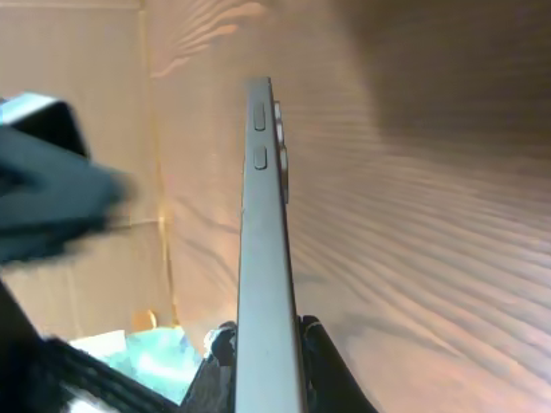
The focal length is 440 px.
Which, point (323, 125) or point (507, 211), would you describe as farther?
point (323, 125)

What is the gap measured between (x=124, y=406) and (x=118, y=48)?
0.71 m

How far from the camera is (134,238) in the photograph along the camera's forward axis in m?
0.80

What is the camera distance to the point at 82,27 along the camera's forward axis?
2.262 ft

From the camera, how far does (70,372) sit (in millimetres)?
144

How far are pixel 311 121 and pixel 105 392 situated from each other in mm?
189

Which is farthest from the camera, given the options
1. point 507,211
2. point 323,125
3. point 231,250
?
point 231,250

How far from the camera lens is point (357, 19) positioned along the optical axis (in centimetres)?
21.3

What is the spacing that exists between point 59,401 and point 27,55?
27.11 inches

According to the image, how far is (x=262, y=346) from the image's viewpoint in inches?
2.74

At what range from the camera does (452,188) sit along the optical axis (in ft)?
0.57

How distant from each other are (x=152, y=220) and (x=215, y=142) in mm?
398

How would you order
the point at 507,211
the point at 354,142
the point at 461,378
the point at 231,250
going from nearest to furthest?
1. the point at 507,211
2. the point at 461,378
3. the point at 354,142
4. the point at 231,250

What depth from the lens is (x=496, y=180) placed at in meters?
0.16

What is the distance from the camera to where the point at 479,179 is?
162 millimetres

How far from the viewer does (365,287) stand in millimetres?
240

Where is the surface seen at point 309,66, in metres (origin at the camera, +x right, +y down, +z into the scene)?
(0.020, -0.084, 0.260)

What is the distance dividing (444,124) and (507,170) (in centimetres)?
3.3

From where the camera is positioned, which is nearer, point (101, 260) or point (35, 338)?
point (35, 338)

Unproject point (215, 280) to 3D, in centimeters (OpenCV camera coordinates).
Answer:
(-7.5, 9.2, 53.7)

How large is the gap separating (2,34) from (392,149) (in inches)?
27.38

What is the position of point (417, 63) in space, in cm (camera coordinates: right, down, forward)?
(5.9, -5.9, 18.2)

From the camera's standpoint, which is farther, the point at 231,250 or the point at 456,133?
the point at 231,250
